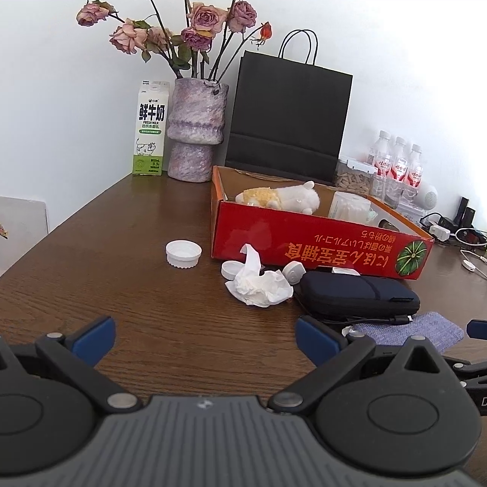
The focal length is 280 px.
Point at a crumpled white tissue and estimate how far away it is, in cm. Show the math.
Position in the image: (257, 283)
Endpoints: (241, 301), (268, 271)
Apparent size = sqrt((268 - 241)^2 + (301 - 271)^2) = 40 px
True size: about 4.1 cm
Depth = focal length * true size / apparent size = 280 * 4.1 / 40 = 28.7 cm
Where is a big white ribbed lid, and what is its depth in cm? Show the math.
Position in the image: (184, 253)
Endpoints: (165, 254), (201, 254)
Apparent size = 201 - 165 = 36 px
True size: about 4.0 cm
Depth = focal length * true size / apparent size = 280 * 4.0 / 36 = 31.1 cm
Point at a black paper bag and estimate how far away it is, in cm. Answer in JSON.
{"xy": [288, 116], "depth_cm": 55.8}
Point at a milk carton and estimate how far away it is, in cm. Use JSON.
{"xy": [150, 131], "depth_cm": 61.5}
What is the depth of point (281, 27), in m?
0.54
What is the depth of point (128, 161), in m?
0.75
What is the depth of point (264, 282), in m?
0.27
